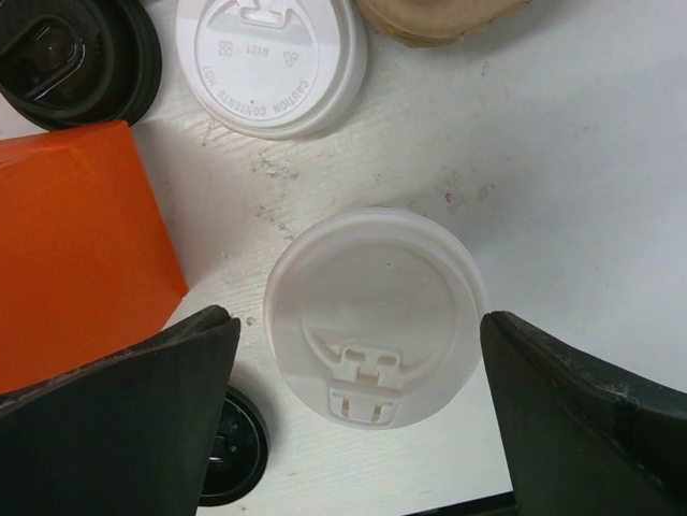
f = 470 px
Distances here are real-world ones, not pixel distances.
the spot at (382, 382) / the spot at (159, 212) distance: 179 millimeters
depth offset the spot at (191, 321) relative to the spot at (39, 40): -120 millimeters
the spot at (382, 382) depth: 180 millimeters
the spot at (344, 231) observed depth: 173 millimeters
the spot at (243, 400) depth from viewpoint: 304 millimeters
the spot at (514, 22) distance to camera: 249 millimeters
